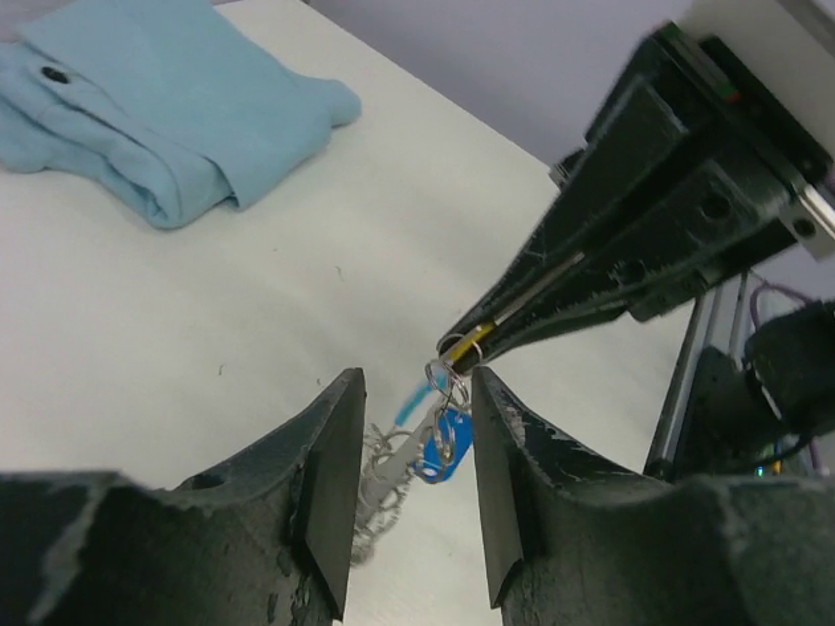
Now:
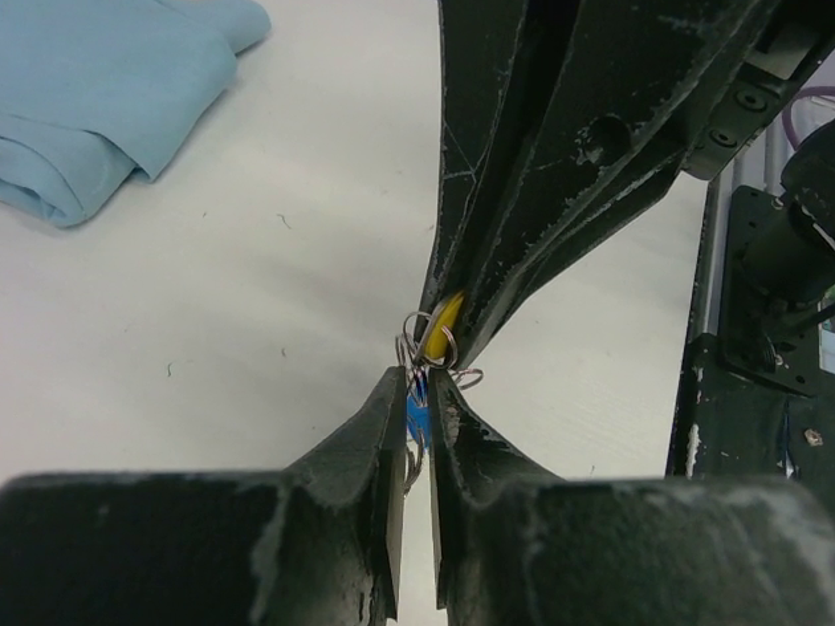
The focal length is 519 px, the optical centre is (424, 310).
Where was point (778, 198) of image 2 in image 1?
[738, 362]
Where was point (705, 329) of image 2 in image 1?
[664, 455]
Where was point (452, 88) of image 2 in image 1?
moved
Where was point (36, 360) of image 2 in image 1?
[110, 330]
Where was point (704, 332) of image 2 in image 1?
[662, 457]
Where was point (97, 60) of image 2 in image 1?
[223, 104]
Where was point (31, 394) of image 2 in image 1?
[99, 358]
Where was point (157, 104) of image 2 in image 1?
[263, 151]
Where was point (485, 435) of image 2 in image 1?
on the gripper
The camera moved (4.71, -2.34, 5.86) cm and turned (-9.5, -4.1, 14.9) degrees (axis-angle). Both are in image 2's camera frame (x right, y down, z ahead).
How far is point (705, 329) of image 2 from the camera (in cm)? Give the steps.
In image 1: (664, 455)
Lens distortion: small
With the camera's turn undone = (664, 455) rotated by (9.5, 4.1, -14.9) degrees = (723, 299)
Disparity in y = 299 - 329 = -30 px
Pixels from centre = 299 - 310 = -11 px
Depth = (focal length × move down - pixels from centre × move ahead) / disparity = (519 × (-2.34) - (-11) × 5.86) / (-30) = (-1214.46 - (-64.46)) / (-30) = -1150 / (-30) = 38.3 cm
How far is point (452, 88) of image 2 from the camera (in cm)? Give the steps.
In image 1: it moved, so can't triangulate
Depth by eye ≈ 9.5 cm
